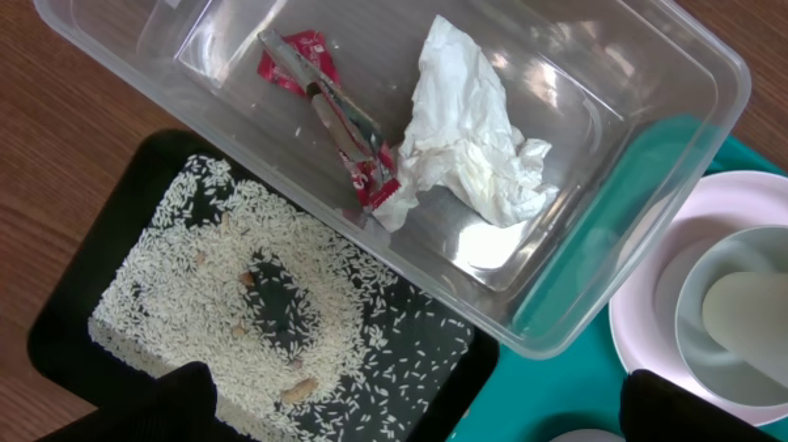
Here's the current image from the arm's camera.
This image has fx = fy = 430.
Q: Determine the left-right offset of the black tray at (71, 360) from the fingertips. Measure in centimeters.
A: Left: 25.9 cm.
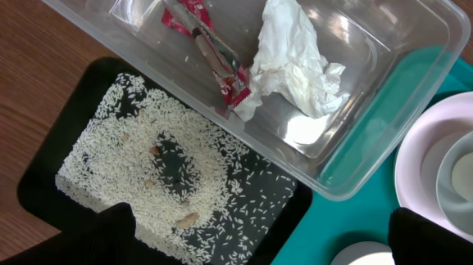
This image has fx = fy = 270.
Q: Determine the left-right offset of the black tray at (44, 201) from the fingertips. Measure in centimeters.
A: Left: 25.9 cm.
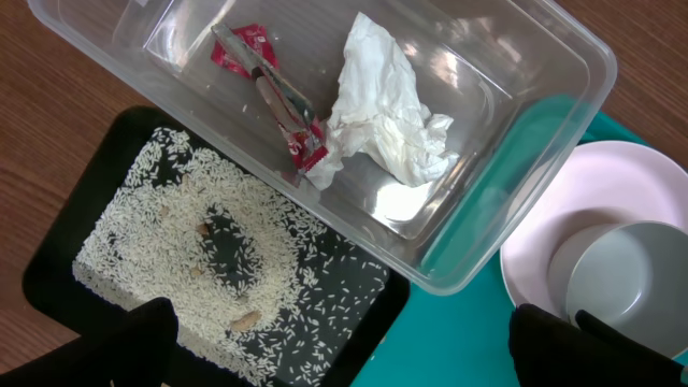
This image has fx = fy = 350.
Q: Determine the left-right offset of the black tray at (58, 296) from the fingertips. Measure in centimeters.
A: Left: 24.6 cm.
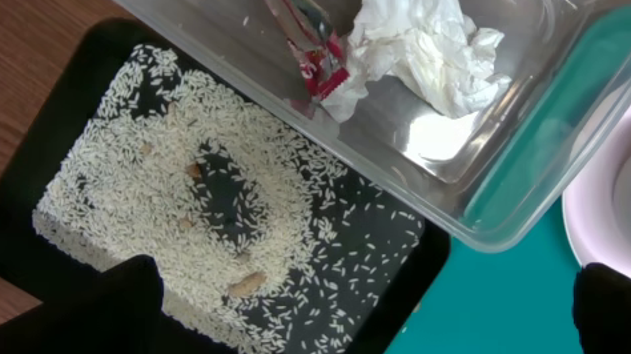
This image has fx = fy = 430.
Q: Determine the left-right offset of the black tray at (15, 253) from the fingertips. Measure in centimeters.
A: Left: 24.5 cm.
